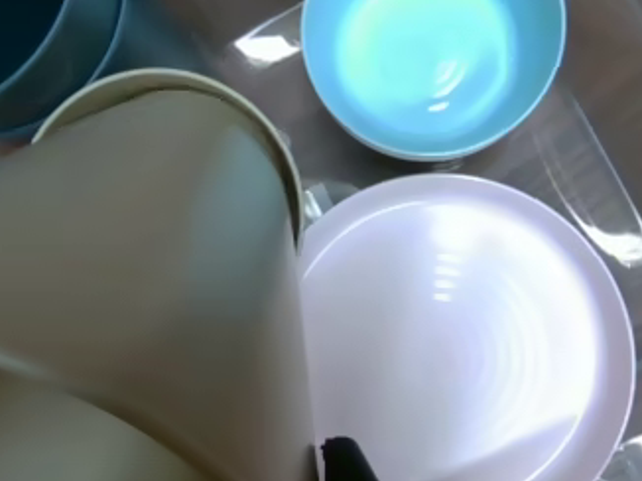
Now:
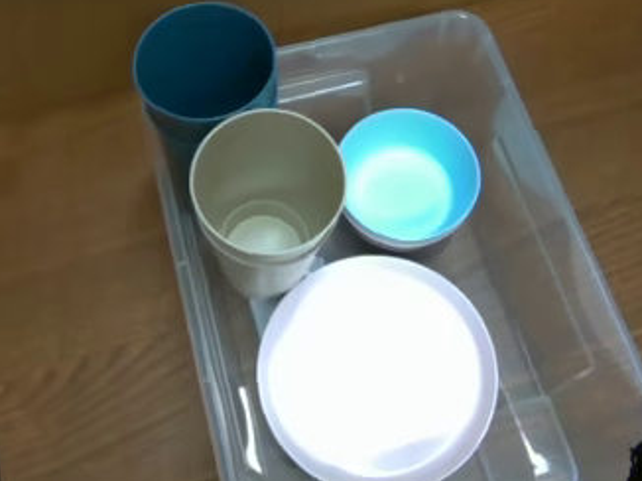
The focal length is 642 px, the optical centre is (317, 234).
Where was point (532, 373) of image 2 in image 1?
out of view
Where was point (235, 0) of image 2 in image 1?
out of view
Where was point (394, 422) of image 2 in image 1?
[476, 423]
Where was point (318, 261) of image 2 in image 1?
[316, 186]
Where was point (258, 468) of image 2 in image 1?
out of view
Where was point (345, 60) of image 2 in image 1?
out of view
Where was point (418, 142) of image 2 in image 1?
out of view
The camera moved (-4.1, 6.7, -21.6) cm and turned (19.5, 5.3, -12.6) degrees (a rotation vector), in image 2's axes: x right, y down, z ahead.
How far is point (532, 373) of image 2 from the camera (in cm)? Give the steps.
Match in image 1: out of view, so can't triangulate
Depth ≈ 53.7 cm
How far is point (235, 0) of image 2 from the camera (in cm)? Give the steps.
Match in image 1: out of view, so can't triangulate
Depth ≈ 57.1 cm
